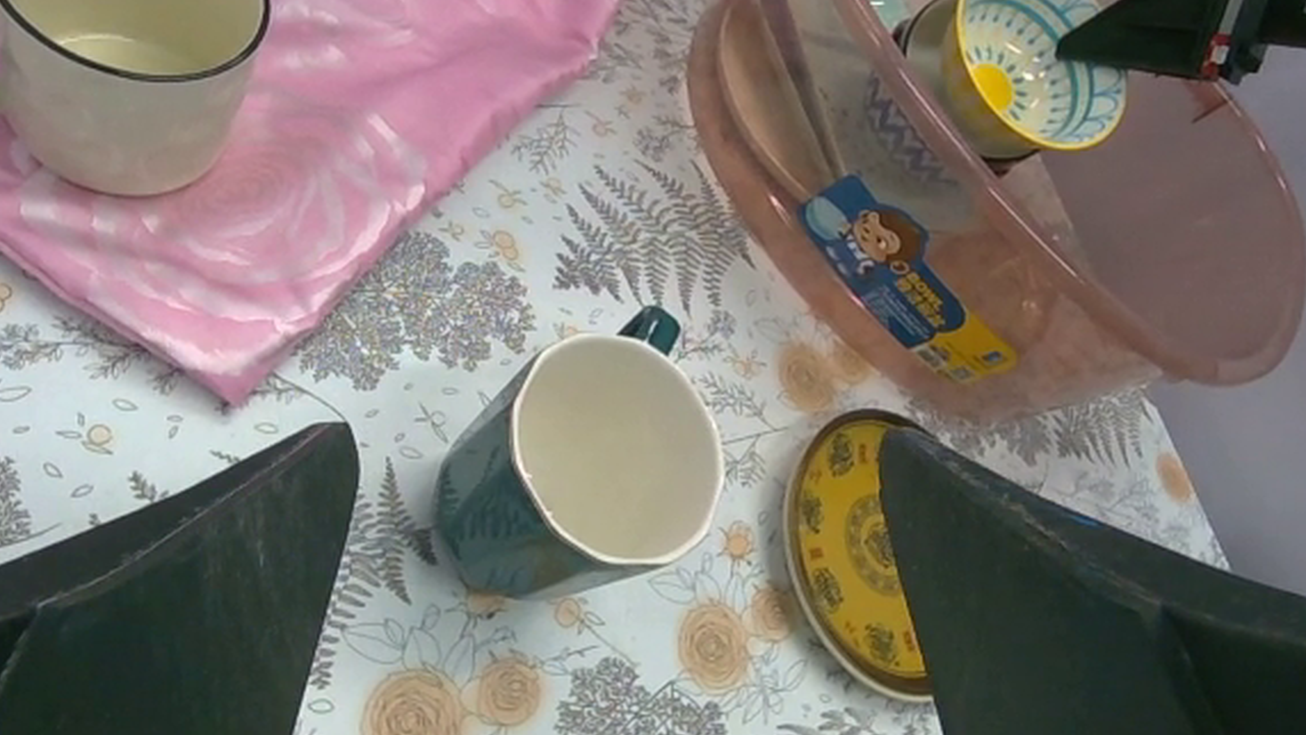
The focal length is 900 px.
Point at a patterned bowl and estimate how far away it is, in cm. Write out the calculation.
Location: (1024, 1)
Opposite edges: (957, 8), (1124, 97)
Apparent size = √((1124 − 957)² + (97 − 8)²) = 189 px
Actual size ≈ 11.2 cm
Distance = focal length × actual size ÷ apparent size = 900 × 11.2 ÷ 189 = 53.3 cm
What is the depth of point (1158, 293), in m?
0.624
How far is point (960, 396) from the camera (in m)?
0.536
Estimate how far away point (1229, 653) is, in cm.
6.5
